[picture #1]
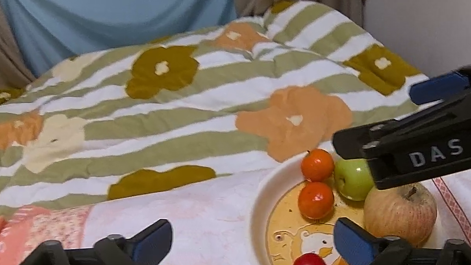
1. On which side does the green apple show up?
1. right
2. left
1
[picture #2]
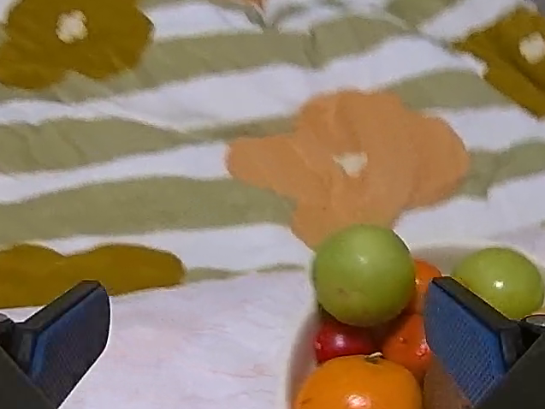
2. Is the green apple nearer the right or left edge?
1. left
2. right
2
